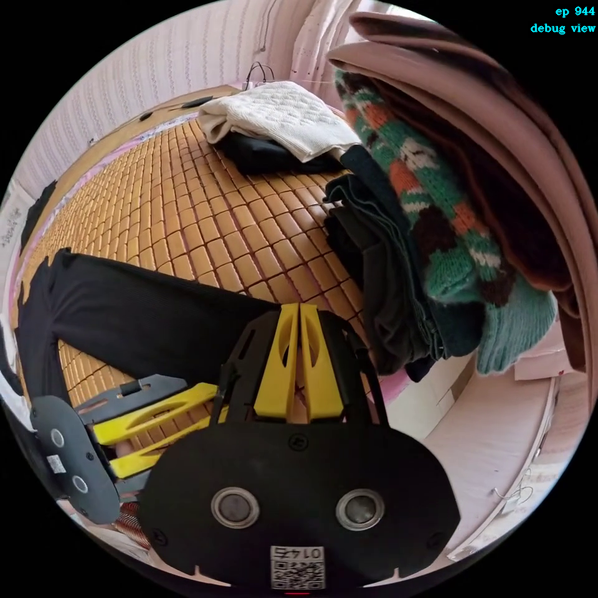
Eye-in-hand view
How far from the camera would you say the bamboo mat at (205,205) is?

Somewhere near 21.1cm.

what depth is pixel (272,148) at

It's 19.3cm away.

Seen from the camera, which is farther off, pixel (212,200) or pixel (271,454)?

Pixel (212,200) is the farther one.

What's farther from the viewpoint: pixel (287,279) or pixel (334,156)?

Pixel (334,156) is deeper.

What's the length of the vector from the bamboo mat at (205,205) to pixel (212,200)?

Around 1.4cm.

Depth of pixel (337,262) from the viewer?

The depth is 21.0cm.

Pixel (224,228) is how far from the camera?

The depth is 20.4cm.

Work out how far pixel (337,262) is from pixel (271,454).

Straight line: 20.3cm.

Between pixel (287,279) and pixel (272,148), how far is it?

Roughly 20.0cm in a straight line.

